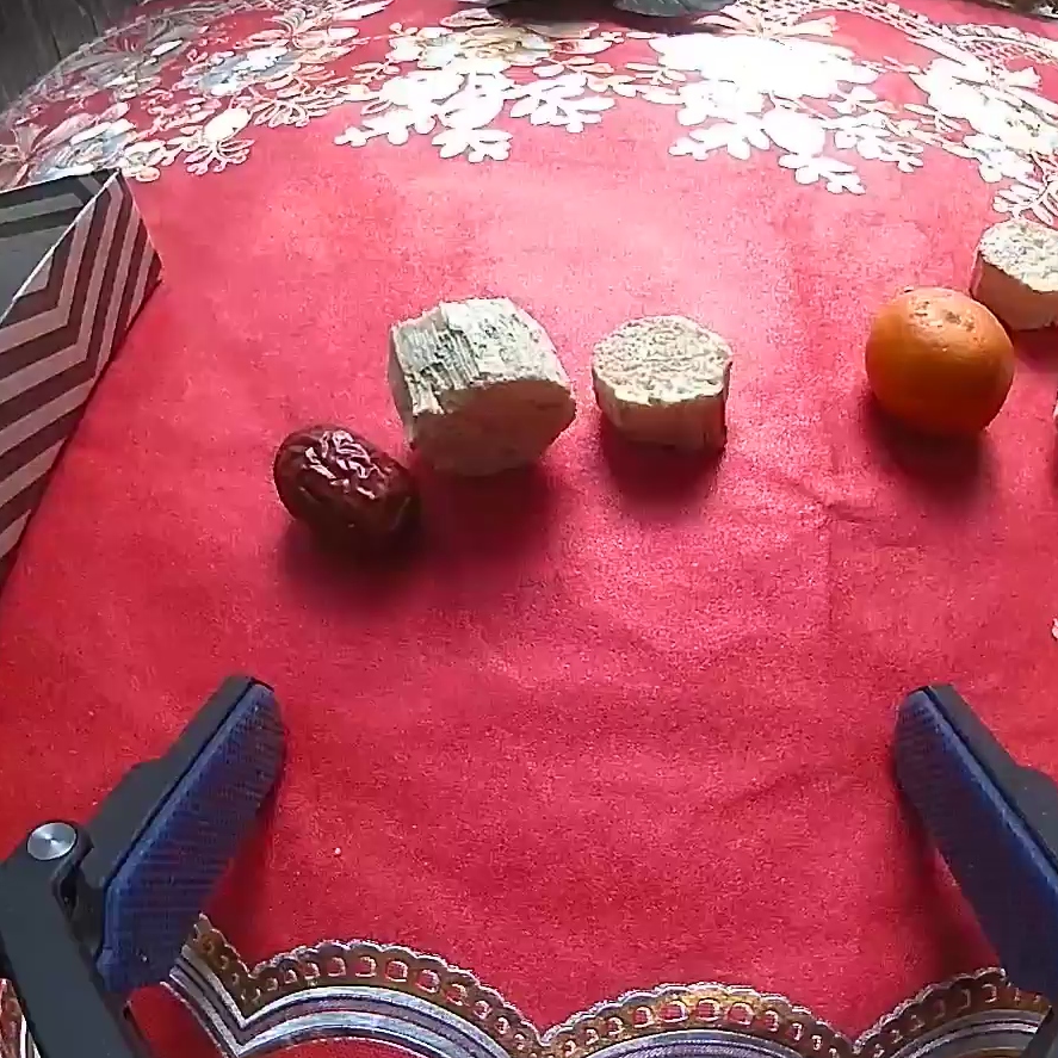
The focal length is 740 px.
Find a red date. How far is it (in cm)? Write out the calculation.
Pixel: (346, 486)
Edge pixels: (309, 531), (379, 447)
Span in pixels = sqrt((379 - 309)**2 + (531 - 447)**2) = 109 px
Physical span ~ 1.9 cm
Depth = focal length * physical span / span in pixels = 740 * 1.9 / 109 = 12.9 cm
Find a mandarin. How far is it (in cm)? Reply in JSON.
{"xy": [940, 360], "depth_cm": 12.9}
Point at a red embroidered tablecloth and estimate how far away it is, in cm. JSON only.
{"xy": [600, 668], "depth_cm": 11.7}
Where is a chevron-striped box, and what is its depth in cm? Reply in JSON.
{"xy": [2, 429], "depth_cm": 11.9}
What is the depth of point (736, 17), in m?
0.274
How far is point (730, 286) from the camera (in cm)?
17.0
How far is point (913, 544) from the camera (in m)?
0.130
